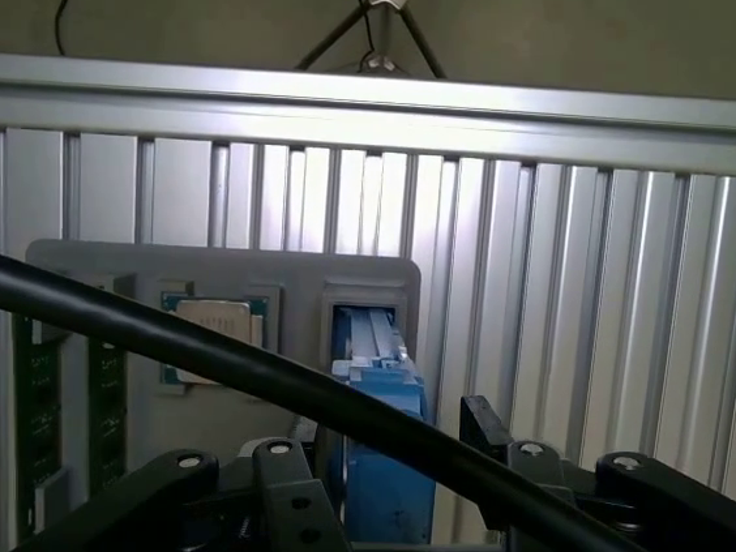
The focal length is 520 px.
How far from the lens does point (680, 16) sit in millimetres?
1123

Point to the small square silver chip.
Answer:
(219, 328)

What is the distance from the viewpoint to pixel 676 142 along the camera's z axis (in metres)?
0.269

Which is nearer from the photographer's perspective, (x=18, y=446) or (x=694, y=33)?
(x=18, y=446)

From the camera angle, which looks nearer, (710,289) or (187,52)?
(710,289)

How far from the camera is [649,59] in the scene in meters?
1.124

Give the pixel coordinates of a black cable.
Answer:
(199, 347)

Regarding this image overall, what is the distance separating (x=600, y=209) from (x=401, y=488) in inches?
8.47

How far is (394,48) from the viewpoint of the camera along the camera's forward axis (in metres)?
0.922

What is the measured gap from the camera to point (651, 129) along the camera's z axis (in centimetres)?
26.8

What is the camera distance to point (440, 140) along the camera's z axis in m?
0.266

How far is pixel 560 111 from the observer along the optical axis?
0.868 ft

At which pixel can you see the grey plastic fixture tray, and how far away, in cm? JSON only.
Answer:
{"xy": [239, 270], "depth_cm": 26.2}

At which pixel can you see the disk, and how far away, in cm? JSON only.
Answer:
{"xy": [381, 467], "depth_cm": 10.7}

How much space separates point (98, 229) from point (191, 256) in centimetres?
5.3

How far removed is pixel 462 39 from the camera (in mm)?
1108

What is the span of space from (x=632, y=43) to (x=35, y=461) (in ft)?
4.238

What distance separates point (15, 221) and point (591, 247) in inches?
12.05

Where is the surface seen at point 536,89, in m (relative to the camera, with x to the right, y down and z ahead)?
(0.087, -0.096, 0.264)

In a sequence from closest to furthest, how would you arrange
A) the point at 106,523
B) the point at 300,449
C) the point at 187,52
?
1. the point at 106,523
2. the point at 300,449
3. the point at 187,52

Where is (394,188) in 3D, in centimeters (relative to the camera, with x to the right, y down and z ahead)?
(1.4, -4.6, 26.8)
